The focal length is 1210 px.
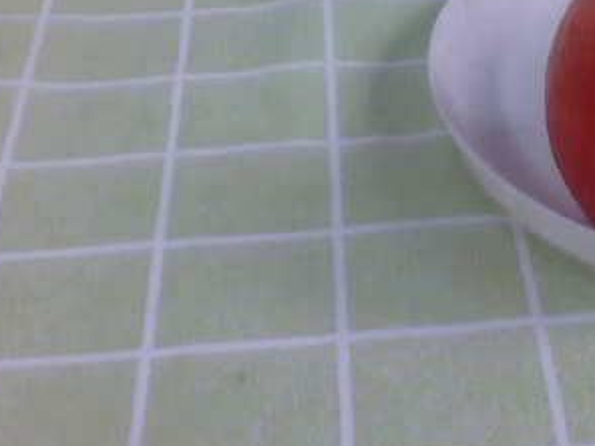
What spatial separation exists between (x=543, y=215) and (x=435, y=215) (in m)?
0.037

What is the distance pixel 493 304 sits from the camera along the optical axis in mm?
302

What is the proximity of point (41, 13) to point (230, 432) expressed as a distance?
211mm

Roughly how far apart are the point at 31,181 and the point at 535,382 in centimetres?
16.4

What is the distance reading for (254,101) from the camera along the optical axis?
382 mm

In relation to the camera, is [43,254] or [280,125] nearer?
[43,254]

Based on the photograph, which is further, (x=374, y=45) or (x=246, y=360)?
(x=374, y=45)

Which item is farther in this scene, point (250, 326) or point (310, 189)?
point (310, 189)

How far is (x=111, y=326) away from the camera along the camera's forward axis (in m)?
0.312

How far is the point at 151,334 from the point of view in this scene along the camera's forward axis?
1.011 ft

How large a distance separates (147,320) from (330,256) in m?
0.051

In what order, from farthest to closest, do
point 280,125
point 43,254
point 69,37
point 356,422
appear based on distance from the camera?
point 69,37
point 280,125
point 43,254
point 356,422

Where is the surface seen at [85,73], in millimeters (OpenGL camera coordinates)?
(-69, 49, -404)

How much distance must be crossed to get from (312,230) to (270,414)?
66 mm

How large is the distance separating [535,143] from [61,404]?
0.151m

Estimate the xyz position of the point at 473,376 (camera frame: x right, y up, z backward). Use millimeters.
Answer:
(42, -37, -285)

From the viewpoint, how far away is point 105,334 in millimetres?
310

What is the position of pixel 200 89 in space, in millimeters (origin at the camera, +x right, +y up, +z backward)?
(-31, 43, -390)

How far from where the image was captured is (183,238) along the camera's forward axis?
1.099ft

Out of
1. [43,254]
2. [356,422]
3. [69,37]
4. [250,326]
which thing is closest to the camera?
[356,422]

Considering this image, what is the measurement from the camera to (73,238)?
1.116 feet

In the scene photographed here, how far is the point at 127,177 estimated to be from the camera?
35.9 cm

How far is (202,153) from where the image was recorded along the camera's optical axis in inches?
14.32
